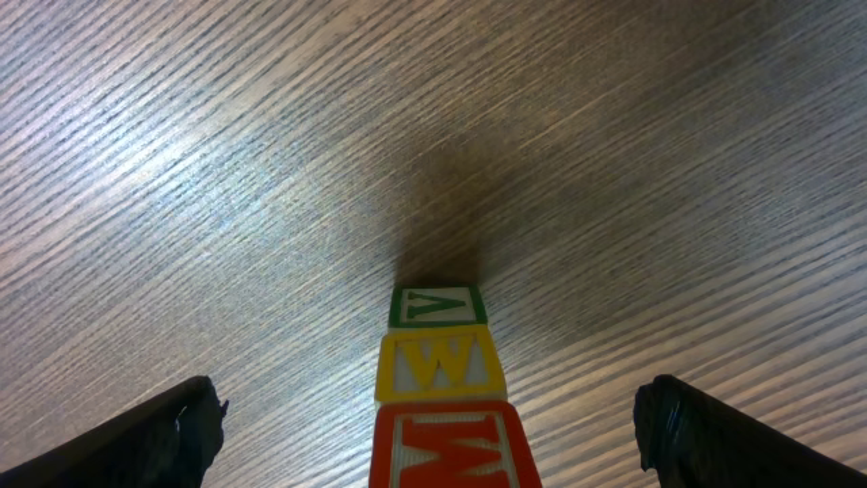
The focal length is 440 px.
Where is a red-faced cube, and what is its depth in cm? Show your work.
Position in the image: (447, 445)
Edges: (374, 444), (527, 444)
Size in the image = 527 - 374 = 153 px
Physical size ≈ 3.0 cm
Distance = focal length · physical size / size in the image = 440 · 3.0 / 153 = 8.6 cm
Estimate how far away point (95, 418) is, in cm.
17.0
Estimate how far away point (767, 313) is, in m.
0.16
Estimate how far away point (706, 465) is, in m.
0.08
